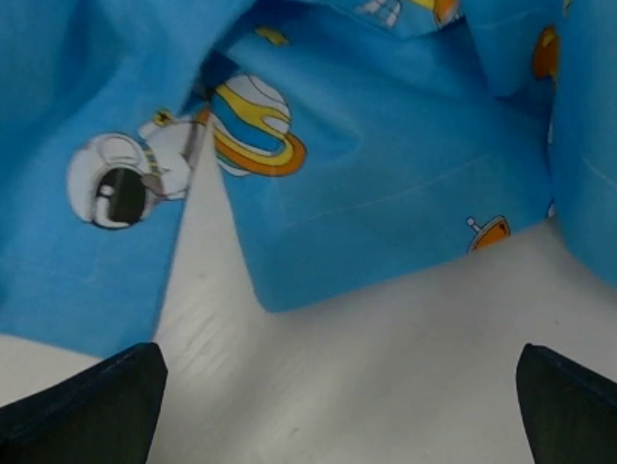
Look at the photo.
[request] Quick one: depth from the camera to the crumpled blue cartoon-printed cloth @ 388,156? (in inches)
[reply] Roughly 8.1 in.
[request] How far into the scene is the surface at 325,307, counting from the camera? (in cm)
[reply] Roughly 22.3 cm.
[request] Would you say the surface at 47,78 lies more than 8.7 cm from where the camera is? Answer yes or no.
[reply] yes
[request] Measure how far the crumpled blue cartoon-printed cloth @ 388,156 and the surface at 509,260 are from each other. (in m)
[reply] I get 0.062 m.
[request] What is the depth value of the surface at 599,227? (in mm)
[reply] It's roughly 197 mm from the lens.
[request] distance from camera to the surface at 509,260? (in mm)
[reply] The surface at 509,260 sits about 219 mm away.
